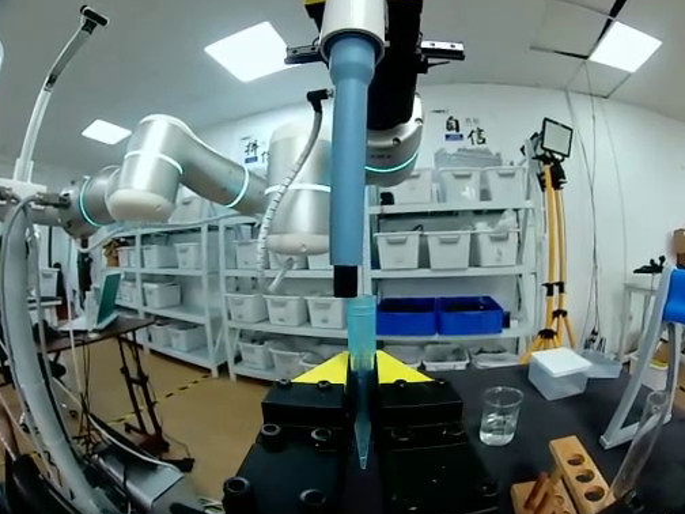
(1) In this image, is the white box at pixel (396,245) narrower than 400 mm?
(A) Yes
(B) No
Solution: (A)
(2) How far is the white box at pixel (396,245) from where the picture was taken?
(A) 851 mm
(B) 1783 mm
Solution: (B)
